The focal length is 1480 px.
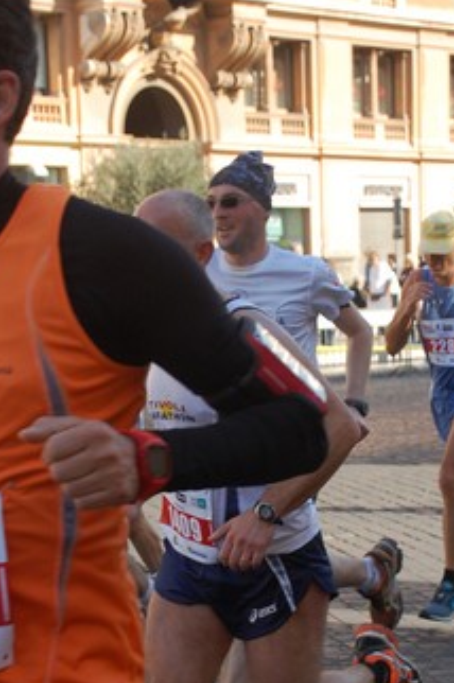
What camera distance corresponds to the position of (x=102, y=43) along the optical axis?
35.6 m

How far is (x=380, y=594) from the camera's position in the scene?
242 inches

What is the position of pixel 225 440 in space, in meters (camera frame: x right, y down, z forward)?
(0.00, 0.14, 2.16)

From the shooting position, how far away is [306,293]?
16.2 ft

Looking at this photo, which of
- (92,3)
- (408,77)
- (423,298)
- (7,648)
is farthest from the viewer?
(408,77)

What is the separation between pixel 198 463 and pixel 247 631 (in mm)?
1786

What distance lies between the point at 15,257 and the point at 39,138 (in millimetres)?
33604

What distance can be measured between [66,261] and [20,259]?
0.22 feet

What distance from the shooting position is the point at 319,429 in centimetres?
227

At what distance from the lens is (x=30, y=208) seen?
216 centimetres

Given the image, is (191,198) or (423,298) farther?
(423,298)

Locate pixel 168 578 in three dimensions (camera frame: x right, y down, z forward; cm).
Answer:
(-16, 64, 394)

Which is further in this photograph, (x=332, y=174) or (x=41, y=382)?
(x=332, y=174)

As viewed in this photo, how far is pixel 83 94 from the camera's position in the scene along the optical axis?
36148 millimetres

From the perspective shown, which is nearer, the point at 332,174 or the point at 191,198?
the point at 191,198

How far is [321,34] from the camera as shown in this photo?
41.7 metres

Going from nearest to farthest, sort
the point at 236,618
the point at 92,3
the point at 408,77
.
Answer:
the point at 236,618
the point at 92,3
the point at 408,77

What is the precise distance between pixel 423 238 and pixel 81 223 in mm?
5739

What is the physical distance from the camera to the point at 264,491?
397cm

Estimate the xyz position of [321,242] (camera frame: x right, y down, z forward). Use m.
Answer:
(2.60, -2.71, 40.95)

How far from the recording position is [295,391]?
2.25 m

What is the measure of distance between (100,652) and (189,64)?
37111 millimetres

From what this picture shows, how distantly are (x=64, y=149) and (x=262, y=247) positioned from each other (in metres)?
31.5
